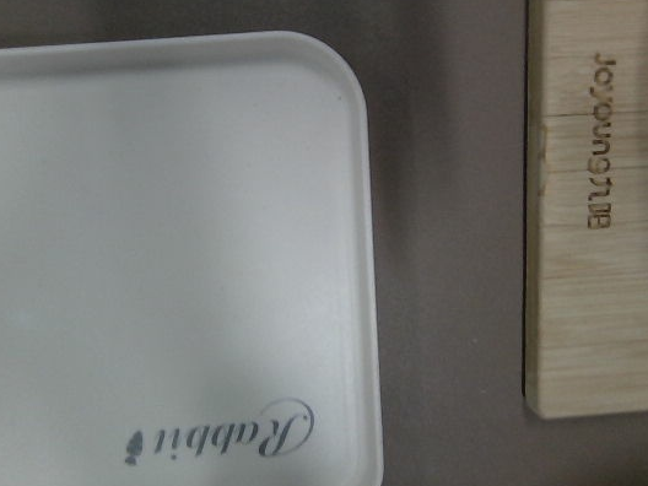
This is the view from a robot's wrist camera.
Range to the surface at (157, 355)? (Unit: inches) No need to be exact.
Roughly 10 in.
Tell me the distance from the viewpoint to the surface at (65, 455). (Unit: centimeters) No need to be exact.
26 cm or so.
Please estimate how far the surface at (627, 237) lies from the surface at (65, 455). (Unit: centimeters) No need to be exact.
Looks like 27 cm.
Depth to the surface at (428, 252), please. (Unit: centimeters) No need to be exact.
25 cm, roughly.
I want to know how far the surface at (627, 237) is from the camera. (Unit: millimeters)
The surface at (627, 237) sits about 243 mm away.
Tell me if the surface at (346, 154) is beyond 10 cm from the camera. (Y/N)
Y
